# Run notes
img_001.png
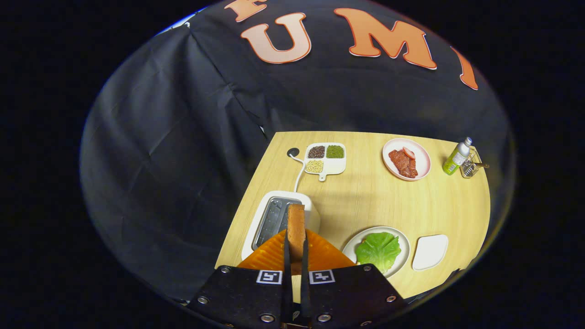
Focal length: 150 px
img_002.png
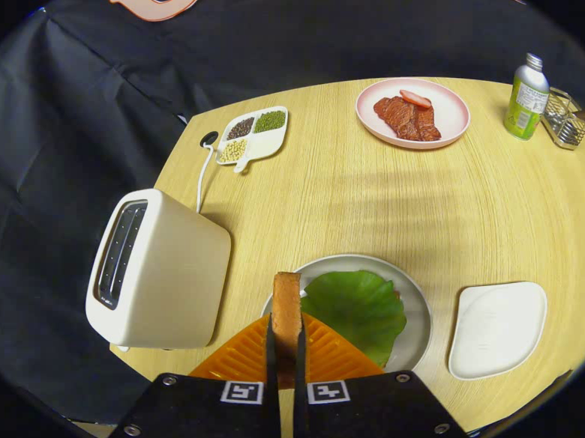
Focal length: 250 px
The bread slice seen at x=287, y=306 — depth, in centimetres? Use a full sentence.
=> The depth of the bread slice seen at x=287, y=306 is 12.3 centimeters.
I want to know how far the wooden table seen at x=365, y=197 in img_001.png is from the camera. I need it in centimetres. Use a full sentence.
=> The wooden table seen at x=365, y=197 in img_001.png appears at a camera distance of 43.1 centimeters.
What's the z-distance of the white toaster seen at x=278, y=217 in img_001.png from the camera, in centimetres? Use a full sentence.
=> The white toaster seen at x=278, y=217 in img_001.png is at a depth of 29.7 centimeters.
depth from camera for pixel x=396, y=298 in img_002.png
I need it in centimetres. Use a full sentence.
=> Seen from the camera, pixel x=396, y=298 in img_002.png lies at a depth of 23.7 centimeters.
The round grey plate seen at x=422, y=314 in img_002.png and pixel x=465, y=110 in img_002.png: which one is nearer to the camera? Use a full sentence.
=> Weighing the round grey plate seen at x=422, y=314 in img_002.png against pixel x=465, y=110 in img_002.png for camera distance, the nearer is the round grey plate seen at x=422, y=314 in img_002.png.
